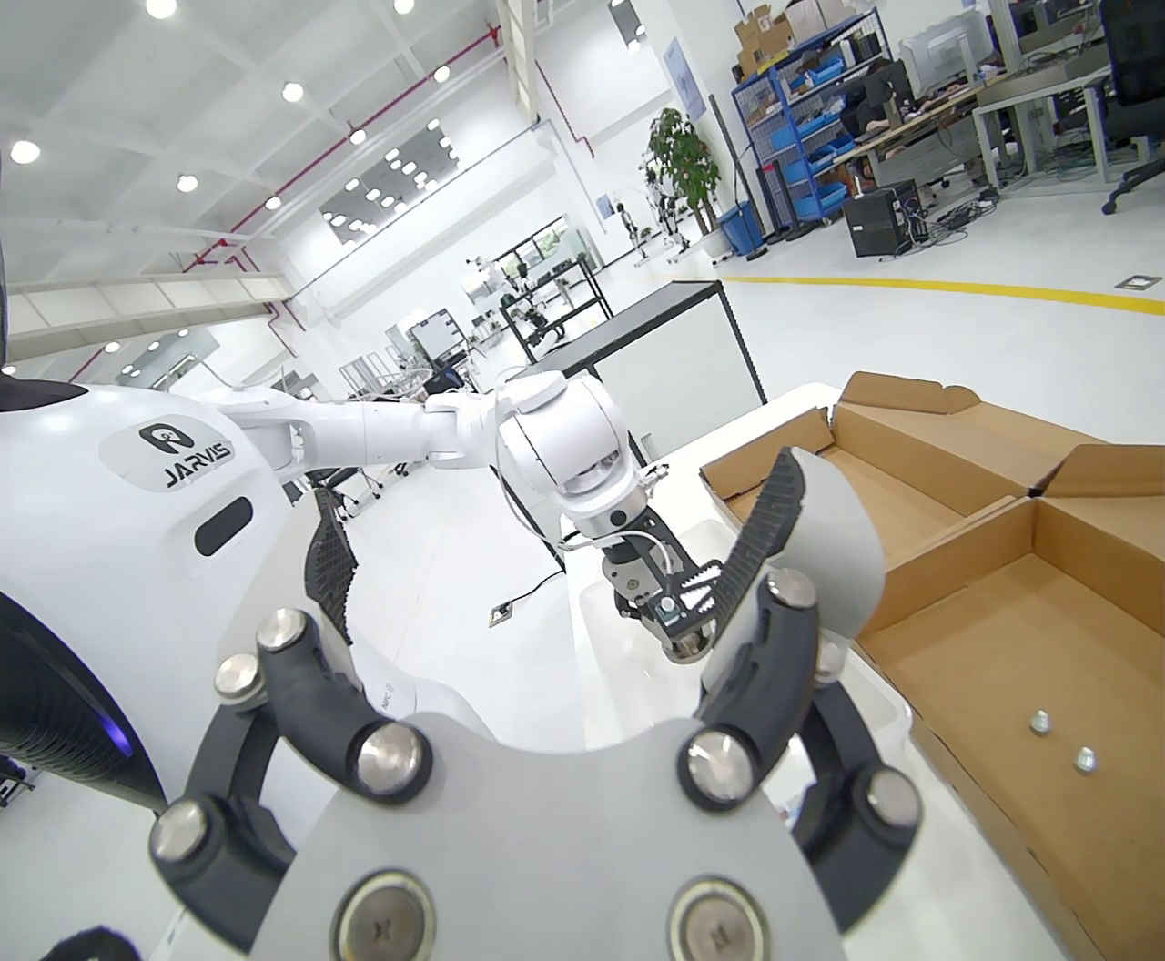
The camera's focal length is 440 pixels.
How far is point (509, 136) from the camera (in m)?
5.773
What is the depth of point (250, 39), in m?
3.361
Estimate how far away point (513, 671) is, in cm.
162.9
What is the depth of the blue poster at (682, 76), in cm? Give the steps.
True size: about 66.7 cm
Endpoints: (669, 45), (699, 117)
Size in the image = sqrt((699 - 669)^2 + (117 - 45)^2) = 78 px
Distance from the camera = focal length * true size / size in the image = 440 * 66.7 / 78 = 376.3 cm
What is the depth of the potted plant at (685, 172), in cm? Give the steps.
True size: about 45.8 cm
Endpoints: (671, 181), (711, 156)
Size in the image = sqrt((711 - 671)^2 + (181 - 156)^2) = 47 px
Distance from the camera = focal length * true size / size in the image = 440 * 45.8 / 47 = 428.8 cm
